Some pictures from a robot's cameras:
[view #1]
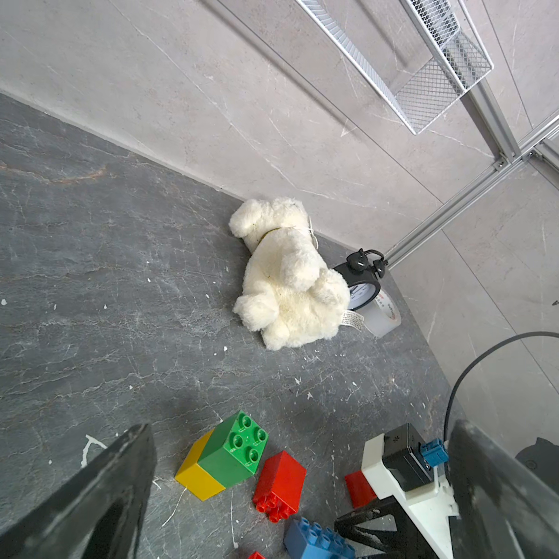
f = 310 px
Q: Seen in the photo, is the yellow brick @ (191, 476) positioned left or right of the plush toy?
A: left
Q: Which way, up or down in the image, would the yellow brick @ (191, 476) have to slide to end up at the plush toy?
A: up
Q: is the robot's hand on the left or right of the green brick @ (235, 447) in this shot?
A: right
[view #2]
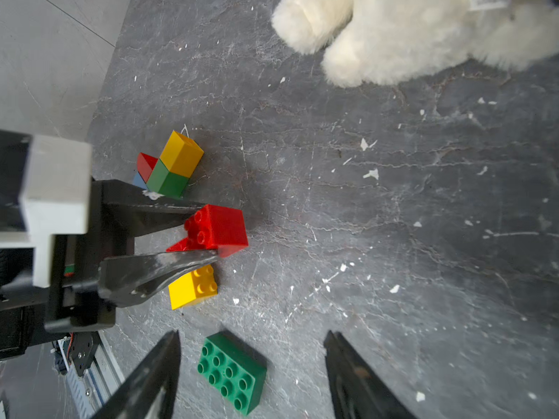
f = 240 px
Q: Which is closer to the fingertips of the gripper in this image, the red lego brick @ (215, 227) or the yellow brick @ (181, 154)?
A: the red lego brick
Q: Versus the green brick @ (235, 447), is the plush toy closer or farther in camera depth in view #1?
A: farther
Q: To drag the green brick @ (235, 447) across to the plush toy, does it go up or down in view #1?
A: up
